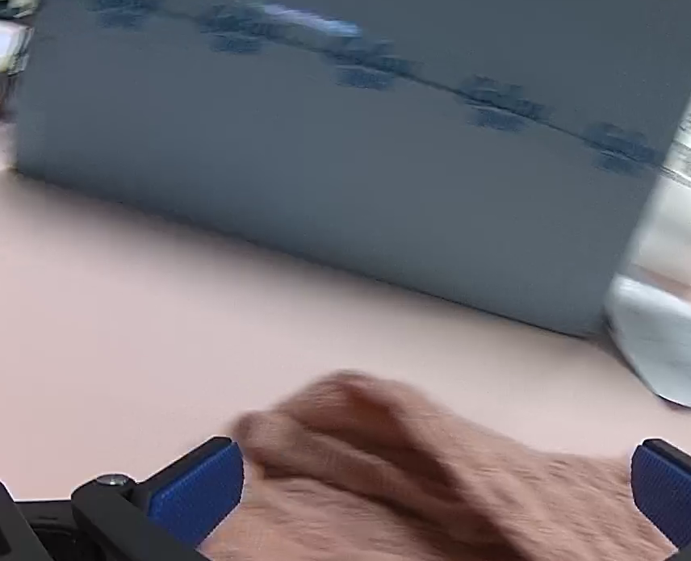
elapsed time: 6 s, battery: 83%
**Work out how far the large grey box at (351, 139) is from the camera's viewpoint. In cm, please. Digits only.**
39.8

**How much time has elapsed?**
The elapsed time is 6 seconds.

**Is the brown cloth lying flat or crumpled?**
Crumpled, with raised folds

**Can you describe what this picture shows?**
A gripper with blue pads is over a crumpled brown cloth on a pale surface, with a large grey box-like object behind it.

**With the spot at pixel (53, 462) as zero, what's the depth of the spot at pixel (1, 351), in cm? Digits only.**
4.6

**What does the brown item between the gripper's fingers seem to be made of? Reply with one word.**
Fabric

